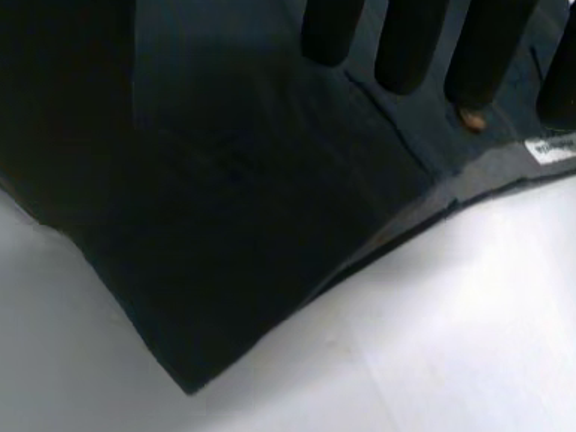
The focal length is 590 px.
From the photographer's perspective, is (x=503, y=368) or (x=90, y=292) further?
(x=503, y=368)

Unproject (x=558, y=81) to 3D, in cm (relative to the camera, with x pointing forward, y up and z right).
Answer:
(13.4, 3.2, 6.5)

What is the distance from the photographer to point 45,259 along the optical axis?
0.138 m

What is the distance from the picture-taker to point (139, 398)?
13.4cm

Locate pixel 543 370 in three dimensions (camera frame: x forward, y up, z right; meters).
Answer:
(0.224, -0.061, 0.101)

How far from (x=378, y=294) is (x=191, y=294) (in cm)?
6.8

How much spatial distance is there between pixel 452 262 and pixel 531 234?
7.1cm

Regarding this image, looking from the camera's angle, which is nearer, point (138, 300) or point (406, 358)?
point (138, 300)

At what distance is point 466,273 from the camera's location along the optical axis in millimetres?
226

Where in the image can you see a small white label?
(555, 148)

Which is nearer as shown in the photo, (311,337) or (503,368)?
(311,337)

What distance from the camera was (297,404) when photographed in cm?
15.6

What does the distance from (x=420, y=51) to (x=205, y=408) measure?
0.103 m

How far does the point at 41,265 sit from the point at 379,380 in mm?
99

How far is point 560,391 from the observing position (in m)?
0.224

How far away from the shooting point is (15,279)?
0.132m

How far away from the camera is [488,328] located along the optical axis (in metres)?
0.217

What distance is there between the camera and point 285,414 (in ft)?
0.499
